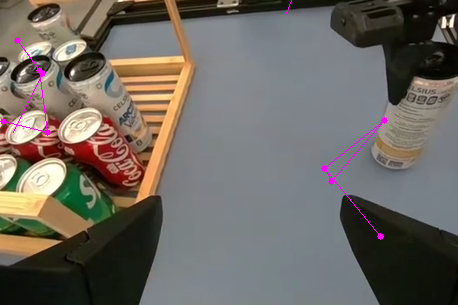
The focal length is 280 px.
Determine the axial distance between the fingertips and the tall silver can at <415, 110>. 19.4 centimetres
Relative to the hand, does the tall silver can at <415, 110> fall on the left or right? right
